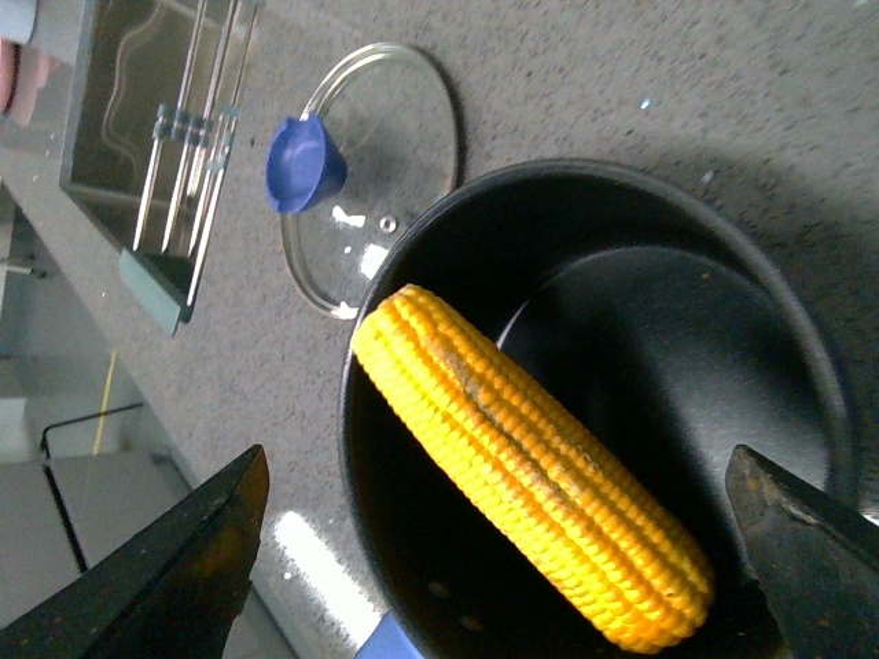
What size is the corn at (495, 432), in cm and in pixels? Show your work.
Real size ≈ 14.8 cm
Edge pixels: (375, 312), (693, 630)
Size in pixels = √((693 - 375)² + (630 - 312)²) = 450 px
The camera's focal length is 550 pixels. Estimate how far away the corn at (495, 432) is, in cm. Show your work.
Distance from the camera = focal length · real size / size in pixels = 550 · 14.8 / 450 = 18.1 cm
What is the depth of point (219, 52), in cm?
50.8
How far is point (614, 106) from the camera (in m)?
0.236
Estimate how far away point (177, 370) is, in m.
0.540
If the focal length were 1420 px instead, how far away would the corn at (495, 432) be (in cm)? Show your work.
Distance from the camera = focal length · real size / size in pixels = 1420 · 14.8 / 450 = 46.7 cm
